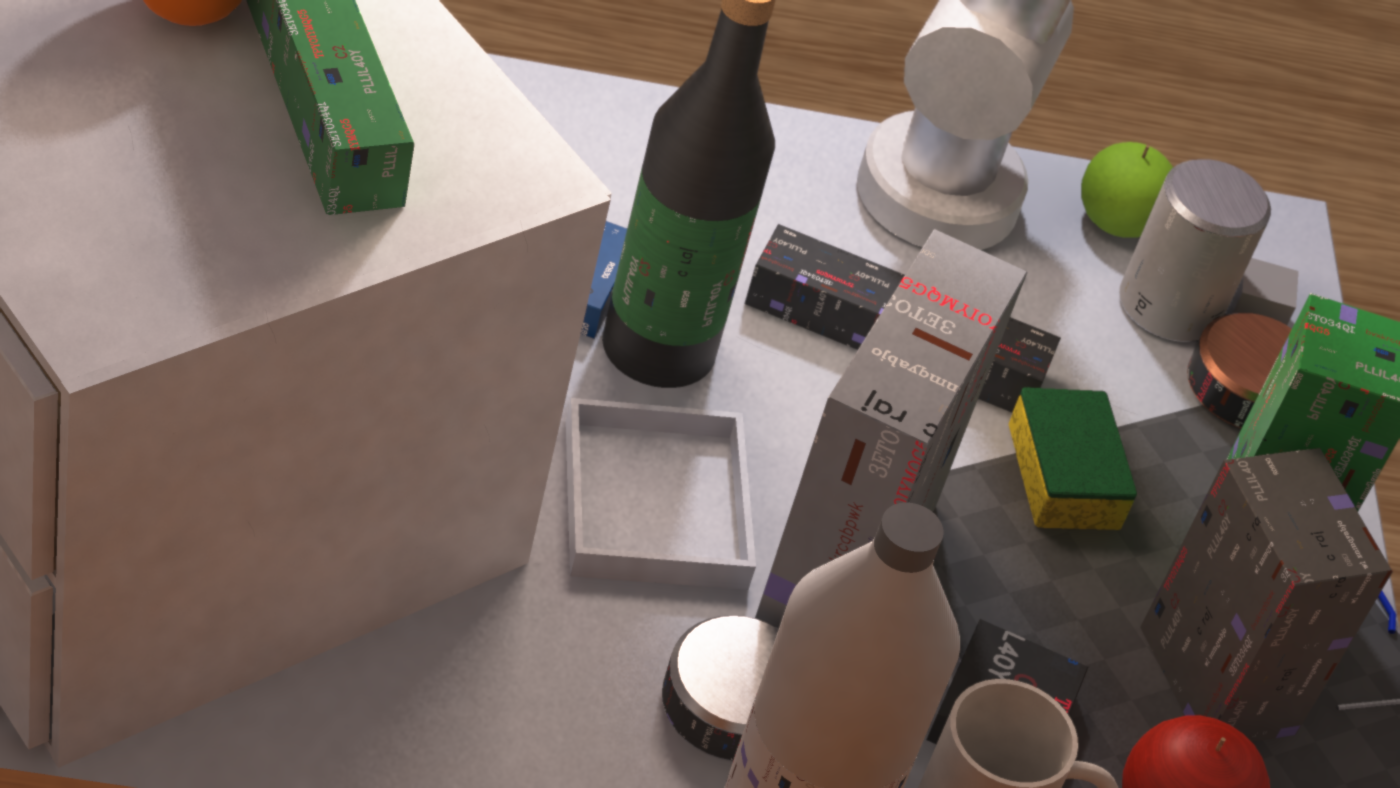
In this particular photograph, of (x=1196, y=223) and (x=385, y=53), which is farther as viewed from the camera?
(x=1196, y=223)

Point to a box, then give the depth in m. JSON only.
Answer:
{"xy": [1265, 593], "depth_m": 1.527}

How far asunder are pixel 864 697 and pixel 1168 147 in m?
2.227

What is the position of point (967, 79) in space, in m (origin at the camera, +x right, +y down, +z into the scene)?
(0.176, -0.207, 1.772)

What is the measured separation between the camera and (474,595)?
1589mm

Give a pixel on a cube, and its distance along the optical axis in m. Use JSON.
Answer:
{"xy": [1266, 291], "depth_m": 1.850}

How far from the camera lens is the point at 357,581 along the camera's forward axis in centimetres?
150.8

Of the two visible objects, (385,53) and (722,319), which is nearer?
(385,53)

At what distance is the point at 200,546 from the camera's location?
1.390 metres

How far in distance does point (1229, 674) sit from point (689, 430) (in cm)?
37.0

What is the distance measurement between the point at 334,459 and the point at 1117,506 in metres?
0.543

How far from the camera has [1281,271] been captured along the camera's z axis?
1867 mm

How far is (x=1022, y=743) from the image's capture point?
4.937 feet

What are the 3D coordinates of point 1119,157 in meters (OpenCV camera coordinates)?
(0.294, -0.166, 1.883)

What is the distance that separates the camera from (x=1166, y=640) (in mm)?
1640

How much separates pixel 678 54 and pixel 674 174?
1.769m

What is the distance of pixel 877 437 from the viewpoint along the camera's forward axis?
1.458 meters

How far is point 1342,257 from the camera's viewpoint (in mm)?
3330

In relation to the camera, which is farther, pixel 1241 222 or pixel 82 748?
pixel 1241 222
